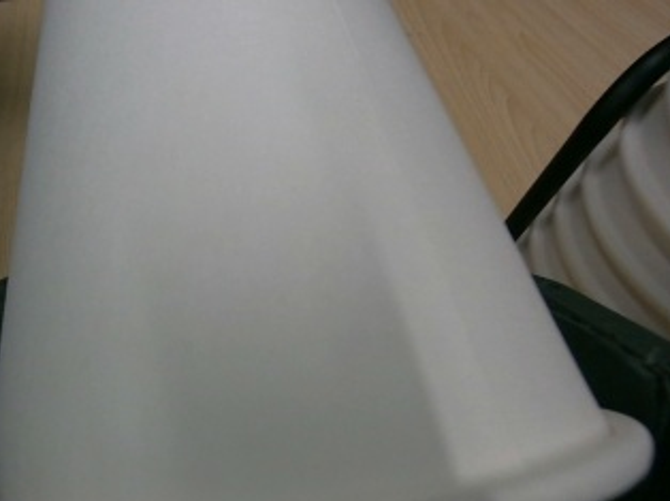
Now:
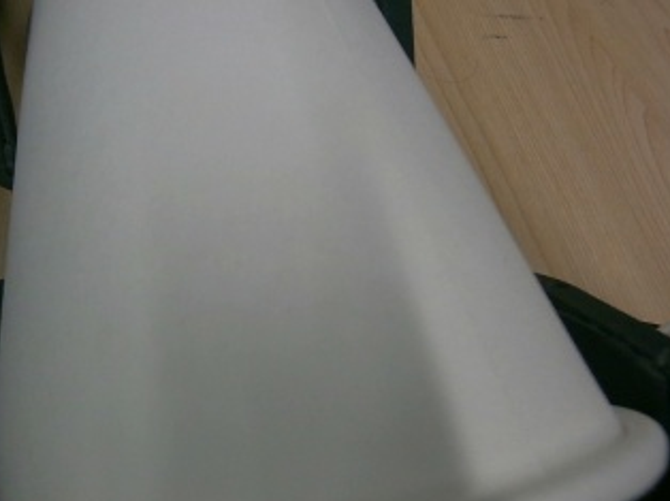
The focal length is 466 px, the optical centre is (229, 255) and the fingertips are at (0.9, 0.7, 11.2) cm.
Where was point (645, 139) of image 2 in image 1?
[509, 120]
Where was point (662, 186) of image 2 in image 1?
[524, 155]
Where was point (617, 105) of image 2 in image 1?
[486, 96]
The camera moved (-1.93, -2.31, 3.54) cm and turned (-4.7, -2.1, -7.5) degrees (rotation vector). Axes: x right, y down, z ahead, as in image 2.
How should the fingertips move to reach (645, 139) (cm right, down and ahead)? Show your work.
Match in image 1: (509, 120)
Lens distortion: small
Corrected for the turn = (509, 120) rotated by (4.7, 2.1, 7.5) degrees = (559, 115)
Disparity in x = 559 - 645 = -86 px
Pixels from centre = 559 - 229 = 330 px
Depth = (focal length × move right - pixels from centre × move ahead) / disparity = (466 × (-1.93) - 330 × 3.54) / (-86) = (-899.38 - 1168.2) / (-86) = -2067.58 / (-86) = 24.0 cm
Right of the camera ≈ 21.7 cm
Down from the camera ≈ -6.1 cm
Offset = (right, down, depth) - fingertips = (21.7, -6.1, 24.0) - (0.9, 0.7, 11.2) = (20.8, -6.8, 12.8) cm
Between the fingers? no
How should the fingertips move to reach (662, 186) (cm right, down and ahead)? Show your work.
Match in image 1: (524, 155)
Lens distortion: small
Corrected for the turn = (524, 155) rotated by (4.7, 2.1, 7.5) degrees = (568, 154)
Disparity in x = 568 - 662 = -94 px
Pixels from centre = 568 - 229 = 339 px
Depth = (focal length × move right - pixels from centre × move ahead) / disparity = (466 × (-1.93) - 339 × 3.54) / (-94) = (-899.38 - 1200.06) / (-94) = -2099.44 / (-94) = 22.3 cm
Right of the camera ≈ 20.9 cm
Down from the camera ≈ -3.3 cm
Offset = (right, down, depth) - fingertips = (20.9, -3.3, 22.3) - (0.9, 0.7, 11.2) = (20.0, -4.0, 11.1) cm
Between the fingers? no
